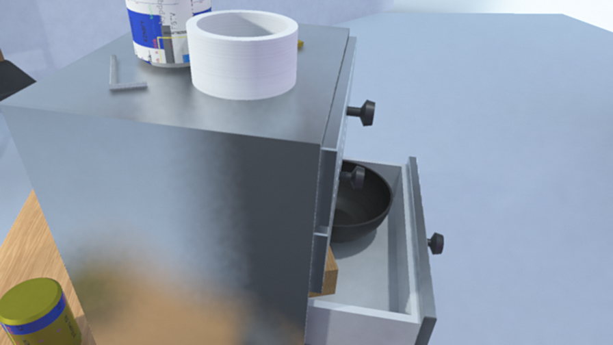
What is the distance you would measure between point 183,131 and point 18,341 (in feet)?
1.410

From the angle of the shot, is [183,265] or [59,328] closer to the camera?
[183,265]

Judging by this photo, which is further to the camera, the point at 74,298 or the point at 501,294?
the point at 501,294

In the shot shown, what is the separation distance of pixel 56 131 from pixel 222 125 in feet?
0.422

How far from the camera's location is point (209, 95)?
337 mm

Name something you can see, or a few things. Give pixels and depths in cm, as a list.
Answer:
- hex key (124, 85): 33.5 cm

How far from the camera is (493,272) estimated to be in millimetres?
1594

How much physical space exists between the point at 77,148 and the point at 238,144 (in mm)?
130

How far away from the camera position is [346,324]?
0.400 metres

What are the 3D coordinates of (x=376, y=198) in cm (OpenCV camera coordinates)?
(9.9, 3.6, 58.0)

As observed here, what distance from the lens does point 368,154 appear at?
2263 millimetres

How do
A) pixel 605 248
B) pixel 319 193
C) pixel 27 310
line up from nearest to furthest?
1. pixel 319 193
2. pixel 27 310
3. pixel 605 248

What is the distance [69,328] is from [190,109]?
0.426 metres

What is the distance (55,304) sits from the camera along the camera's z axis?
0.524 m

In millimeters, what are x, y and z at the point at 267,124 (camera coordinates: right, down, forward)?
(-29, -35, 300)

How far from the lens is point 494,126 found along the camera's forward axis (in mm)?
2617

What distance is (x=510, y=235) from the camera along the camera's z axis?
1.776 m

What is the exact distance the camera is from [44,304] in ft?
1.702
